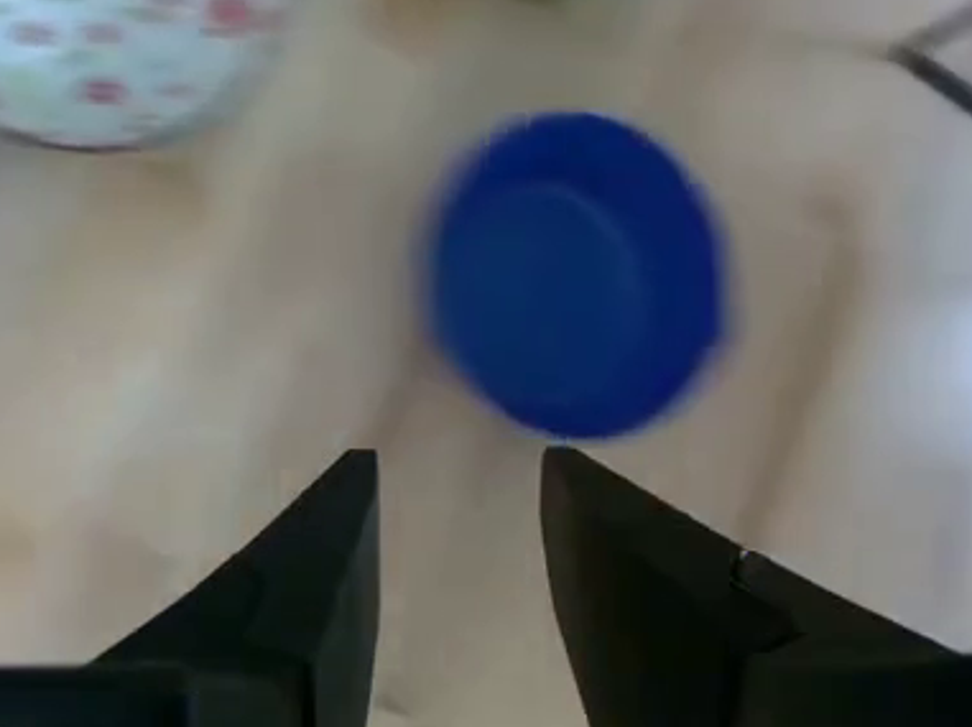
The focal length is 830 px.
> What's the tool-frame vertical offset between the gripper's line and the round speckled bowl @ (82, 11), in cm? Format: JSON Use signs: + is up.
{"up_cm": 6.7}
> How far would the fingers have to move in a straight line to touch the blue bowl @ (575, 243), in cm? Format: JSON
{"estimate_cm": 25.5}
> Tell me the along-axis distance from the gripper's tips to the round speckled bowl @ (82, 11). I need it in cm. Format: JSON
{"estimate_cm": 19.6}
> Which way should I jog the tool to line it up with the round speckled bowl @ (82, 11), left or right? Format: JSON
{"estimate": "left"}
